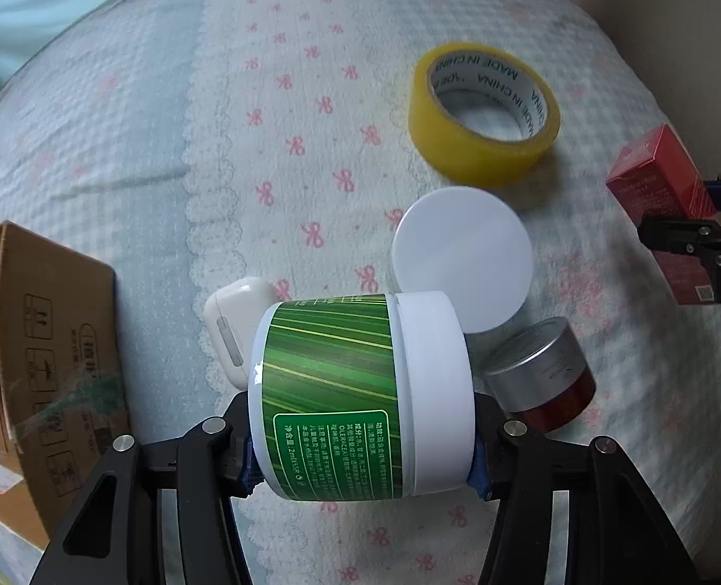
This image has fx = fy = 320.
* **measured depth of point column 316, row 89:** 19.0 centimeters
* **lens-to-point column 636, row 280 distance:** 16.5 centimeters
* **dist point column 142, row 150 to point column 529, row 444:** 27.6 centimeters
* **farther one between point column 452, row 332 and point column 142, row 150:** Point column 142, row 150
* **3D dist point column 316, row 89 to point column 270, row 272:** 13.1 centimeters
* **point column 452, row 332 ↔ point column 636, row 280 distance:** 18.9 centimeters
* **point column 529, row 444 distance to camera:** 6.7 centimeters
